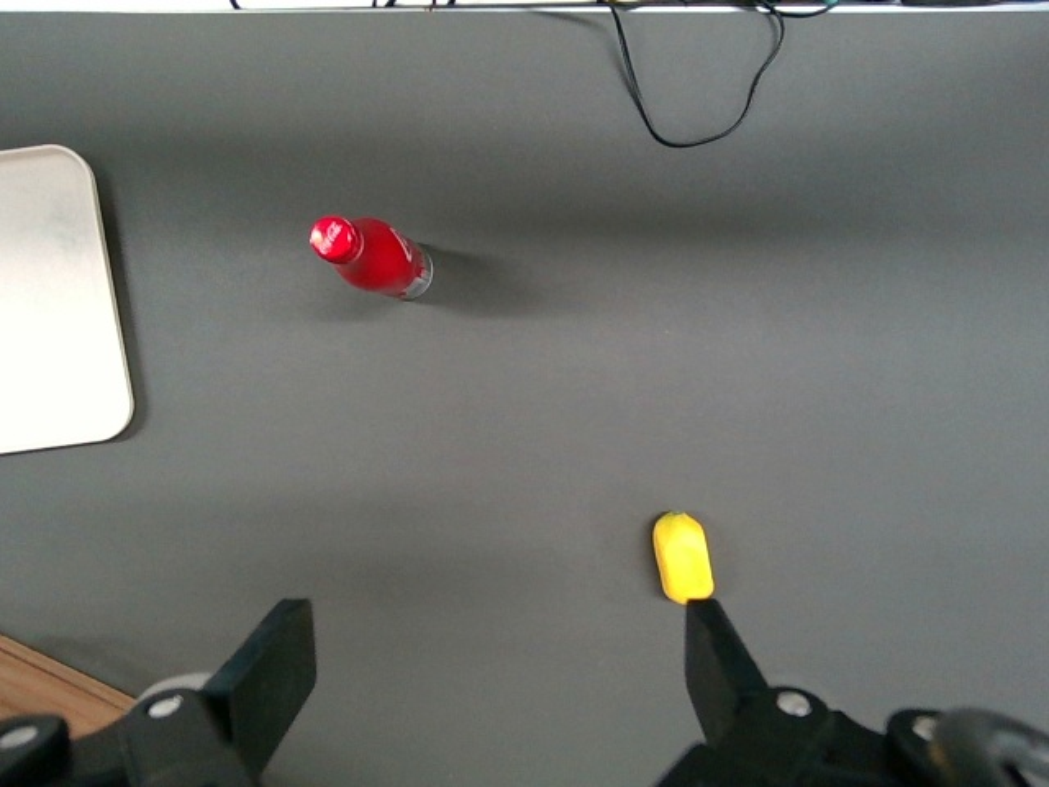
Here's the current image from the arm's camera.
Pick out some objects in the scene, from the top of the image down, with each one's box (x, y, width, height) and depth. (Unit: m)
red bottle: [310, 216, 123, 84], 0.425 m
yellow plastic object: [652, 512, 63, 93], 0.578 m

